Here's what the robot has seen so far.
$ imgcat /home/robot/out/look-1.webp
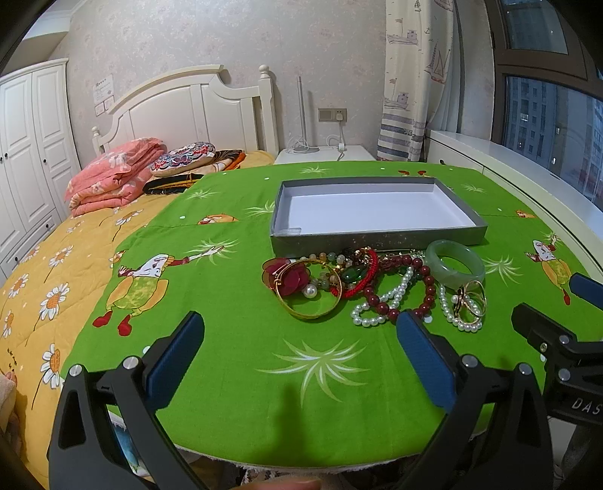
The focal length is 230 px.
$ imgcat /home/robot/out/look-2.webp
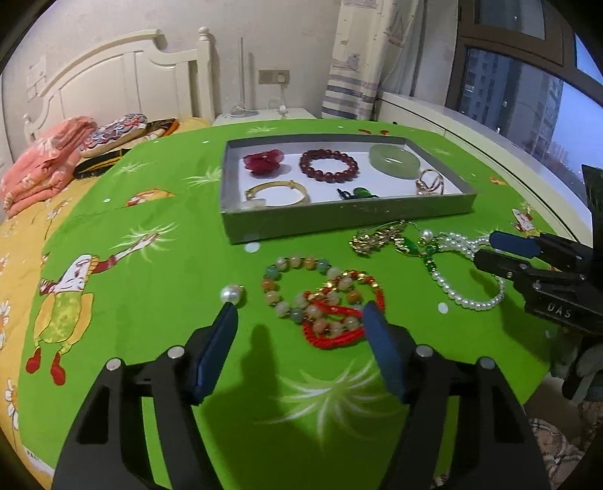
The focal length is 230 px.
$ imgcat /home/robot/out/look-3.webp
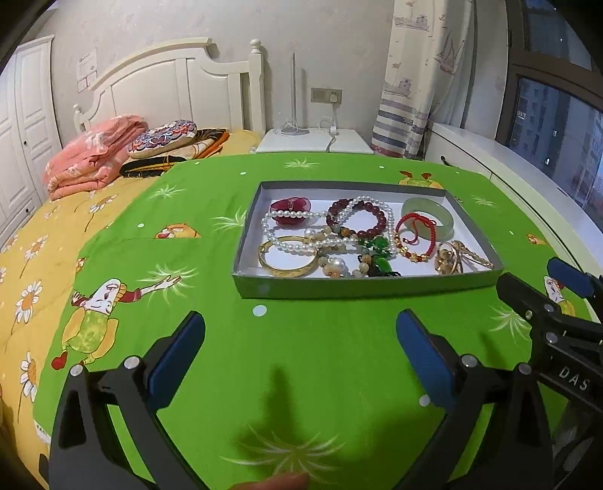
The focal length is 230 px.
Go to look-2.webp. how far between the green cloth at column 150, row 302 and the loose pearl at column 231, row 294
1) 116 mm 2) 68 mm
2)

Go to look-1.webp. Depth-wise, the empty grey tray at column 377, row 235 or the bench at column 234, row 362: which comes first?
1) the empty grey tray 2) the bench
2)

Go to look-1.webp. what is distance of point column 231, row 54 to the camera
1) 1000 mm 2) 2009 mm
1)

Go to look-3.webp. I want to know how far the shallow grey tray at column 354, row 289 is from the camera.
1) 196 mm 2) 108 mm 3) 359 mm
1)

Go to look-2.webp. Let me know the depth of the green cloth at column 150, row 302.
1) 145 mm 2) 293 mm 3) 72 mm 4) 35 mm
1)

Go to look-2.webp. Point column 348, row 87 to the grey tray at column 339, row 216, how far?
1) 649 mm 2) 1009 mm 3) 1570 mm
2)

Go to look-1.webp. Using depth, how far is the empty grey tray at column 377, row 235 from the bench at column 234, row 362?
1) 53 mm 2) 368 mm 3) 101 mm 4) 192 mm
4)

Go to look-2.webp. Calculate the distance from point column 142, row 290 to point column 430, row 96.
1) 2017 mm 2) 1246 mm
2)

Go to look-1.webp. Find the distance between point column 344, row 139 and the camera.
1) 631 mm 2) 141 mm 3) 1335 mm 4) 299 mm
3)

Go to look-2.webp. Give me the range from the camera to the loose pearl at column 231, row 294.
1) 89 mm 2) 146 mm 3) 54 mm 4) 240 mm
2)

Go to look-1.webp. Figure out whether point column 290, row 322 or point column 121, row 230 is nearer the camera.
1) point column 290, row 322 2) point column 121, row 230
1)

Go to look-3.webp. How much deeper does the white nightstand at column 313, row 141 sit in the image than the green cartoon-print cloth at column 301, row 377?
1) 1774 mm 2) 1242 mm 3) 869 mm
3)

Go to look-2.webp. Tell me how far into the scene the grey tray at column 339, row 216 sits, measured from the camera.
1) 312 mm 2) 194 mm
2)

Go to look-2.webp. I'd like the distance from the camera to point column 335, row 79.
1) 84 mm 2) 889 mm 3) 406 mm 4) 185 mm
2)

